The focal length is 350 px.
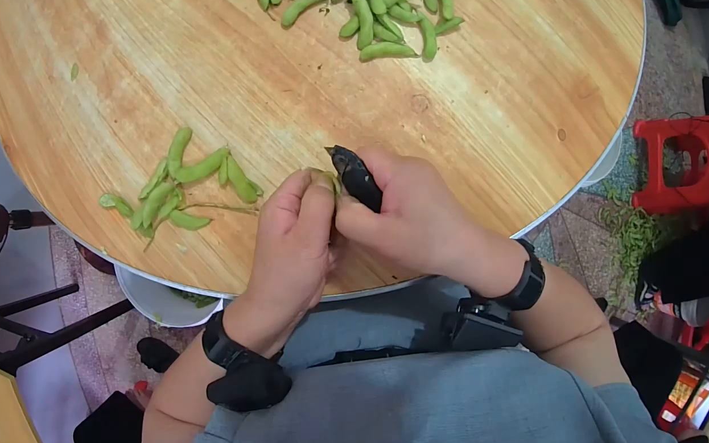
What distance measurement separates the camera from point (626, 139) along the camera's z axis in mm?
1105

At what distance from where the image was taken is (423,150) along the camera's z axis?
1.026 ft

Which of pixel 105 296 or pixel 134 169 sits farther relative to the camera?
pixel 105 296

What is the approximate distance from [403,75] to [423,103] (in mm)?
32

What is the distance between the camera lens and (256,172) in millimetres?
304

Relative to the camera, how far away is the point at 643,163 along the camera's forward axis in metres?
1.11

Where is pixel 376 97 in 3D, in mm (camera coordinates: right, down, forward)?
(21, -113, 306)

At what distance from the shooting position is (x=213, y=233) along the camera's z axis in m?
0.31

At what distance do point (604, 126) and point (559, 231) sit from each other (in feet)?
3.08

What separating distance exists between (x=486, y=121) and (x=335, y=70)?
155 millimetres

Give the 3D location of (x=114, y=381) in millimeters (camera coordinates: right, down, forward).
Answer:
(-1002, 752, 1135)

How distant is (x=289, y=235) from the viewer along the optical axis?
0.770ft

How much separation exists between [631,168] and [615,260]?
387mm

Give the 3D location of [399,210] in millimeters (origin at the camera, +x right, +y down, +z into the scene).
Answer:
(28, -7, 221)

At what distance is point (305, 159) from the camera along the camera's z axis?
0.31 m

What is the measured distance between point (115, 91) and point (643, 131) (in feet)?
5.56

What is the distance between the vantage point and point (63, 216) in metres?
0.30

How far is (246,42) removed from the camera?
0.29m

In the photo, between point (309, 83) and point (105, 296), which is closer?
point (309, 83)

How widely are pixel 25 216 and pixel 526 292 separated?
3.406 ft
